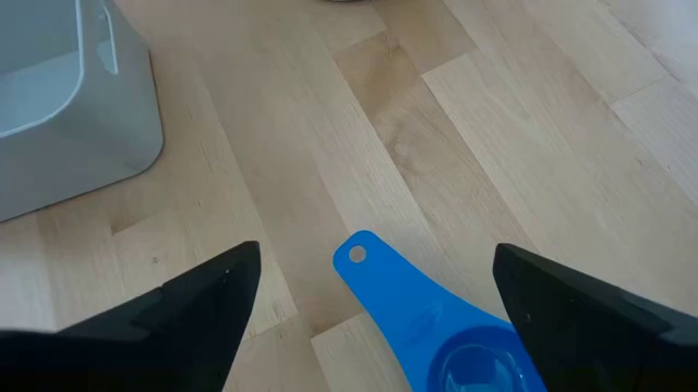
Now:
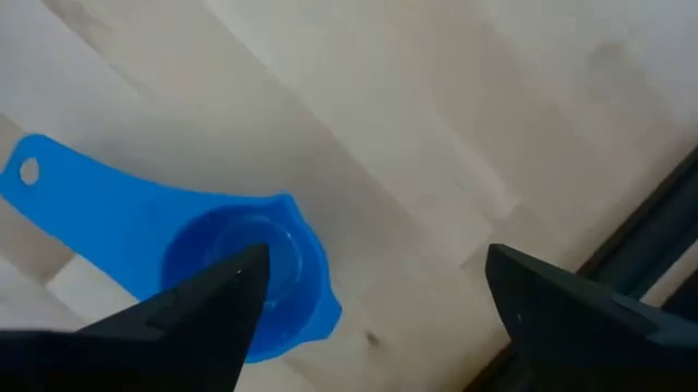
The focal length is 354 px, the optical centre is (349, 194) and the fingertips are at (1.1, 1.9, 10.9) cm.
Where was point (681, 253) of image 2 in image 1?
out of view
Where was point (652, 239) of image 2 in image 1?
out of view
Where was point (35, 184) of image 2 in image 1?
[359, 263]
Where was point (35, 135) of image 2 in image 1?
[366, 231]
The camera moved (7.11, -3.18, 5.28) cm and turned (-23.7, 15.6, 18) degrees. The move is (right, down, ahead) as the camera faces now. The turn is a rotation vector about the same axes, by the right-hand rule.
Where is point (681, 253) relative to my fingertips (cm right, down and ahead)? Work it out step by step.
Match in image 1: out of view, so can't triangulate
Depth ≈ 18.2 cm
Right of the camera ≈ 17.3 cm
Down from the camera ≈ 3.1 cm
From the fingertips = (right, down, depth) - fingertips = (17.3, 3.1, 18.2) - (1.1, 1.9, 10.9) = (16.2, 1.2, 7.3) cm
Between the fingers? no
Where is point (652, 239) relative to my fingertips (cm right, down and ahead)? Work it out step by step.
Match in image 1: out of view, so can't triangulate
Depth ≈ 18.0 cm
Right of the camera ≈ 15.6 cm
Down from the camera ≈ 2.3 cm
From the fingertips = (right, down, depth) - fingertips = (15.6, 2.3, 18.0) - (1.1, 1.9, 10.9) = (14.5, 0.4, 7.1) cm
Between the fingers? no
